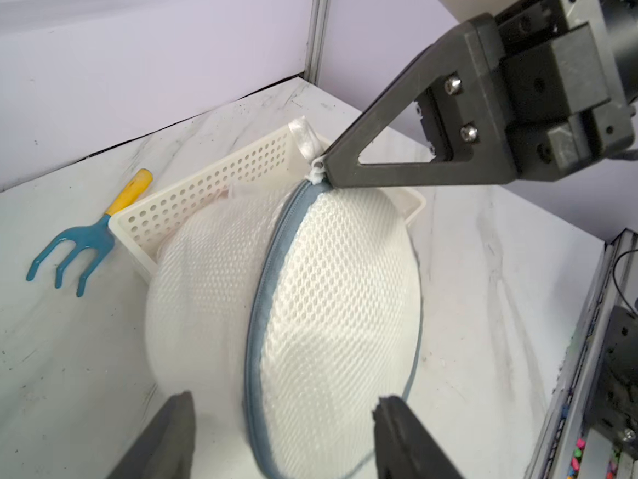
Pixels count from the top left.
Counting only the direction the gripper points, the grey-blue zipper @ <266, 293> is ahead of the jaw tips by 0.065 m.
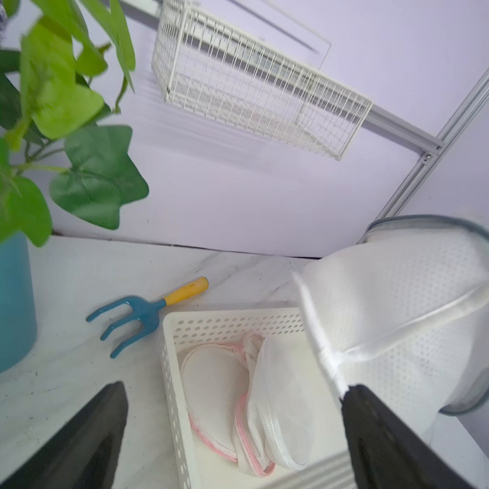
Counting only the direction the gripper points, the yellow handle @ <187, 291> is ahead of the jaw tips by 0.351 m.
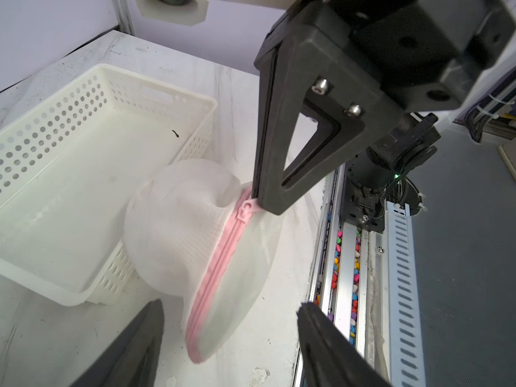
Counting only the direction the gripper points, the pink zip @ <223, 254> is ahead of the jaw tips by 0.037 m.
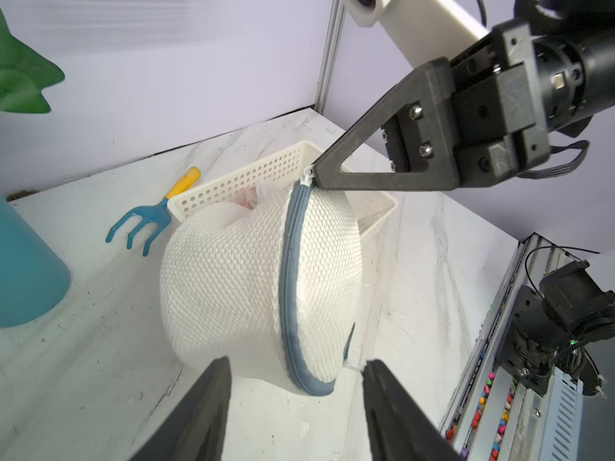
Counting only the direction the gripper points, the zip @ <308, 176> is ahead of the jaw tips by 0.093 m.
